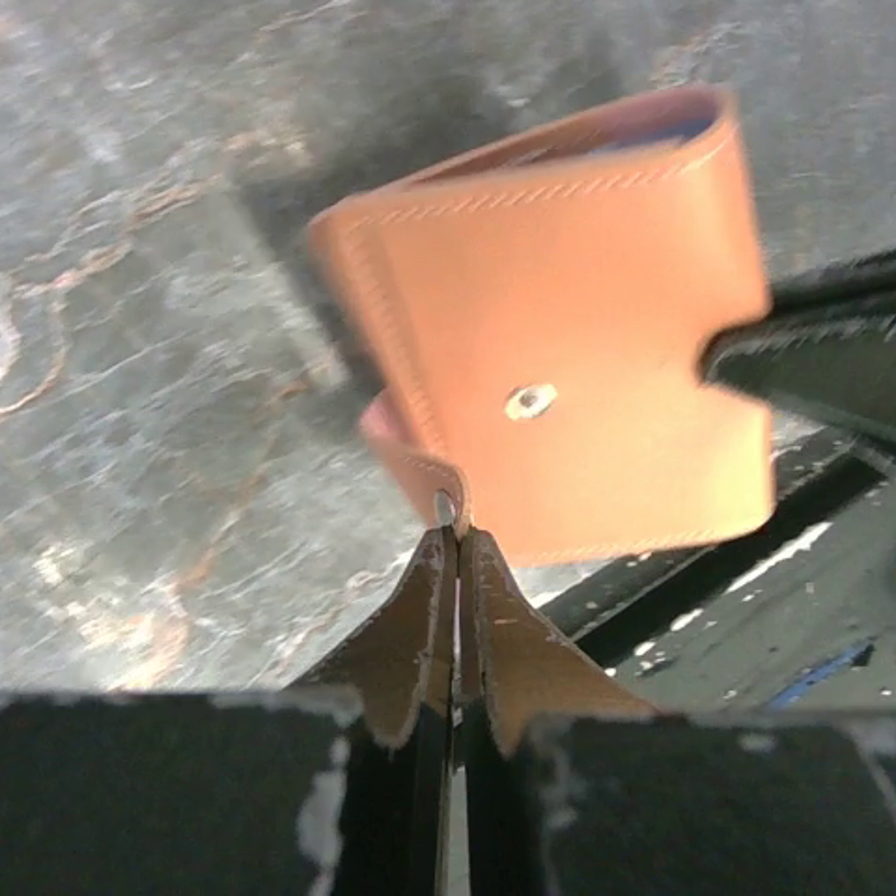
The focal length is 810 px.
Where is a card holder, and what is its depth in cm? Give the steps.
Pixel: (542, 269)
Edge pixels: (382, 369), (768, 301)
Apparent size = √((768 − 382)² + (369 − 301)²) = 392 px
Actual size ≈ 7.5 cm
Depth = focal length × actual size / apparent size = 810 × 7.5 / 392 = 15.5 cm
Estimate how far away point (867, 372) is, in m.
0.149
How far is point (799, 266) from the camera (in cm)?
23.1
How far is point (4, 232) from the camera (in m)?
0.147
